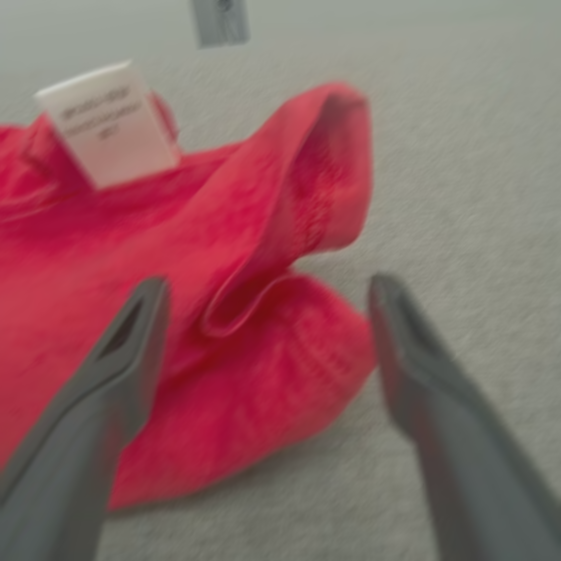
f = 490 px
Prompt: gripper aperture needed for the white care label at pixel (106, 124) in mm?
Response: 24

